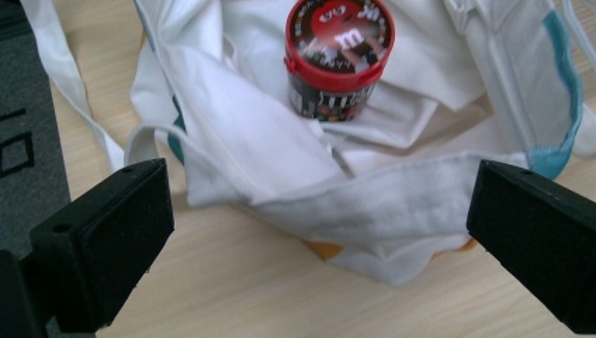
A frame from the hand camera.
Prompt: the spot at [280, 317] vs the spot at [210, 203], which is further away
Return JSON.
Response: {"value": "spot at [280, 317]"}

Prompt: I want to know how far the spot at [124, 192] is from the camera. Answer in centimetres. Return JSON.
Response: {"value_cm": 7.1}

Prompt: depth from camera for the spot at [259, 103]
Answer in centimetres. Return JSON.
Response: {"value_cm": 18.2}

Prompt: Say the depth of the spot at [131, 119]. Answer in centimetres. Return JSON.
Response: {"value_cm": 25.2}

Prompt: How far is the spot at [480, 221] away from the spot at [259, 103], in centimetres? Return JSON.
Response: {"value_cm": 13.3}

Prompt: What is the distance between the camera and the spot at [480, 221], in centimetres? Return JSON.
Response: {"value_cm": 8.8}

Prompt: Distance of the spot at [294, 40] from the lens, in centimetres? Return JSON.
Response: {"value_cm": 17.6}

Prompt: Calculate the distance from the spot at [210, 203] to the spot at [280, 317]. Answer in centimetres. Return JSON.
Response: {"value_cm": 11.4}

